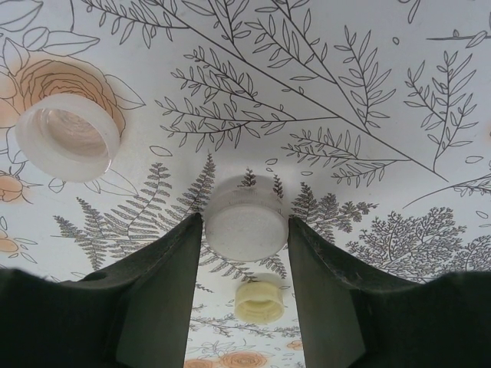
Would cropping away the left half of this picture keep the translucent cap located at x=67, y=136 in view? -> no
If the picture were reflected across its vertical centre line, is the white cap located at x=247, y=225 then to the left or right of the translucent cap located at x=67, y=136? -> left
